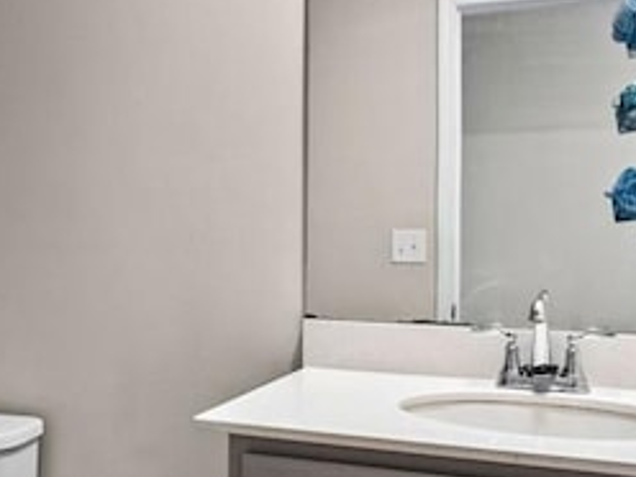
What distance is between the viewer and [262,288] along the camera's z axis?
5.89 ft

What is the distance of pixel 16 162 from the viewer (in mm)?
1977

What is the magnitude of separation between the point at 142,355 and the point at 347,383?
525mm

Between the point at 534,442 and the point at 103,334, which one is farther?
the point at 103,334

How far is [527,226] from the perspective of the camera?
1.69m

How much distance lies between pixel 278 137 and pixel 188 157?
0.20 metres

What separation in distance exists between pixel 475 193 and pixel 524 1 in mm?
364

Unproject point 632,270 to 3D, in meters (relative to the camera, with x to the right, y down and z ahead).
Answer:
(0.56, 0.06, 1.64)

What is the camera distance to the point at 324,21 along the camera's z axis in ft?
5.87

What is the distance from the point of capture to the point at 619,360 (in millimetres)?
1608

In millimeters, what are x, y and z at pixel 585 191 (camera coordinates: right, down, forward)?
(483, -81, 1670)

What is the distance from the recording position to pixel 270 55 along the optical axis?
1811 millimetres

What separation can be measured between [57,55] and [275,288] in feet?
2.46

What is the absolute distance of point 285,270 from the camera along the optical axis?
5.86 ft

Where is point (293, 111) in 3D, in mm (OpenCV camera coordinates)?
(-56, -254, 1791)

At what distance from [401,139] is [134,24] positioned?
0.64 meters

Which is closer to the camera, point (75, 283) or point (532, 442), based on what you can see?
point (532, 442)

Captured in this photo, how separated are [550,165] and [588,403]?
1.51ft

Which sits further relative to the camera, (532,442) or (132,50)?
(132,50)

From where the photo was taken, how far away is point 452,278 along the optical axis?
1711mm

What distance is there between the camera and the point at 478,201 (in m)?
1.72
